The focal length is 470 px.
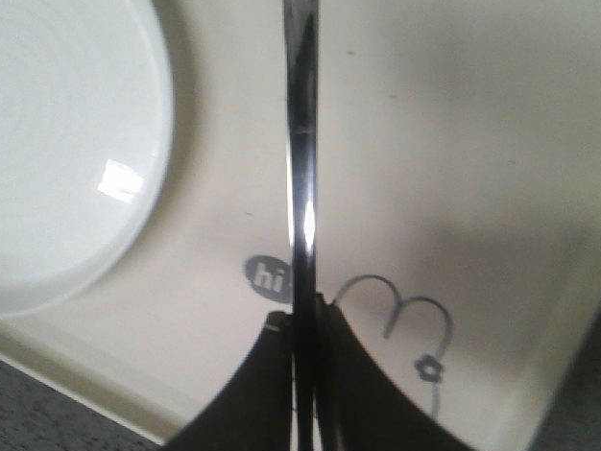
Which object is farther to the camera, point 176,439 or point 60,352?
point 60,352

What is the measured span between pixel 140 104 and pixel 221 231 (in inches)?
2.50

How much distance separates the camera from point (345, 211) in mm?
197

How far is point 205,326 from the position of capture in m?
0.210

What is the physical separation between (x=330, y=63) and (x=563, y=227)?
0.367ft

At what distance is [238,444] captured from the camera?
0.209 feet

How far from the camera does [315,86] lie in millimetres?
100

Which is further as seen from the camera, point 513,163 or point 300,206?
point 513,163

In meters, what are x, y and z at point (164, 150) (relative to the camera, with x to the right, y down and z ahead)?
(-0.056, -0.031, 0.195)

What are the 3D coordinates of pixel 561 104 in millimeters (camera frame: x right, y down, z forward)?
(99, -46, 181)

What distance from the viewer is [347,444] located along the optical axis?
0.065 m

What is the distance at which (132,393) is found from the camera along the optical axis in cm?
21.9

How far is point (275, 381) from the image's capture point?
0.266 ft

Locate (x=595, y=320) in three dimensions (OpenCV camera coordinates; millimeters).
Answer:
(116, 37, 189)

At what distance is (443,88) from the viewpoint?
18.6 cm

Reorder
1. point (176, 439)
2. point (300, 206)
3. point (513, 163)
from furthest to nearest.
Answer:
point (513, 163) > point (300, 206) > point (176, 439)

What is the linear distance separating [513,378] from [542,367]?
1.2cm

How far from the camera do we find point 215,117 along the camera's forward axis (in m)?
0.199

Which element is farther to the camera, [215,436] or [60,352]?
[60,352]

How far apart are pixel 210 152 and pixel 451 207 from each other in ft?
0.336

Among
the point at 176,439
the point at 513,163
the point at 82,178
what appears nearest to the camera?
the point at 176,439

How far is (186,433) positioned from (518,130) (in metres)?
0.167

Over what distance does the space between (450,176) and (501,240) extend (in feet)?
0.107
